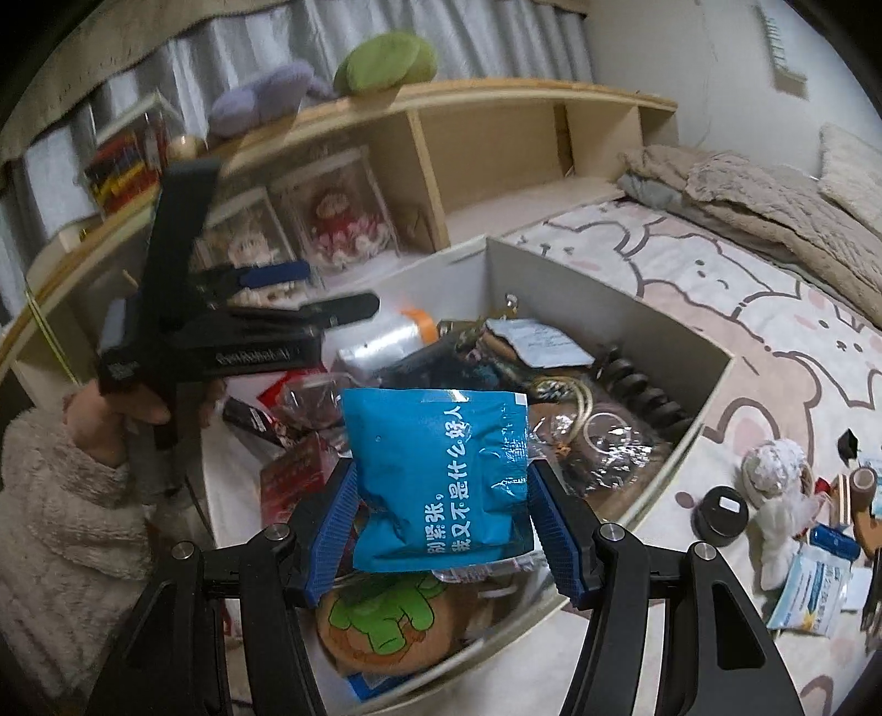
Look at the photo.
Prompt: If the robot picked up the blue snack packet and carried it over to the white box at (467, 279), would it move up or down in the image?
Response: up

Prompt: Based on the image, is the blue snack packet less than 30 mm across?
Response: no

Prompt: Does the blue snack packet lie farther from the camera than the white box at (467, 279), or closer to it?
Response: closer

